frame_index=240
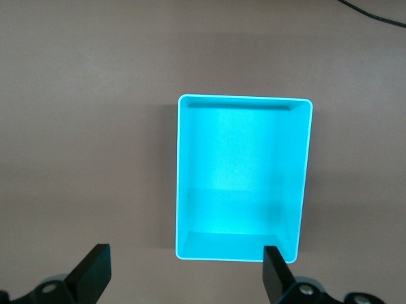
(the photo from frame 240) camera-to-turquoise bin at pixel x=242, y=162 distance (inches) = 22
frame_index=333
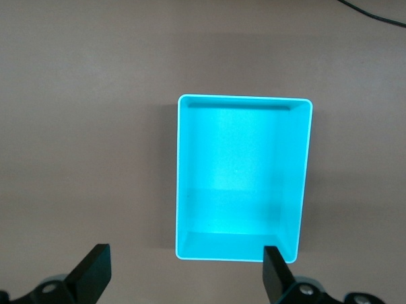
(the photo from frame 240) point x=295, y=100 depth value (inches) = 17
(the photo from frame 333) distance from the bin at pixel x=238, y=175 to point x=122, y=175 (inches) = 10
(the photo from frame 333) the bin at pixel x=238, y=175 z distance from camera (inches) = 23
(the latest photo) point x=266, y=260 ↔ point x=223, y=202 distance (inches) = 18
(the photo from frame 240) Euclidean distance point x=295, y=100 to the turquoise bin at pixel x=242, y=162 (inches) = 7
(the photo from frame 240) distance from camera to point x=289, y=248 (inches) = 20
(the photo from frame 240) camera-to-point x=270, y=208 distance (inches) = 23
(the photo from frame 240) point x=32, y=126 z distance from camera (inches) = 23
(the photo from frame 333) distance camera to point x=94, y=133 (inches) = 23
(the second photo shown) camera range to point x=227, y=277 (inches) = 24
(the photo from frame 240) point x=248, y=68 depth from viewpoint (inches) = 21
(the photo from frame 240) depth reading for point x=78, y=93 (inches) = 22
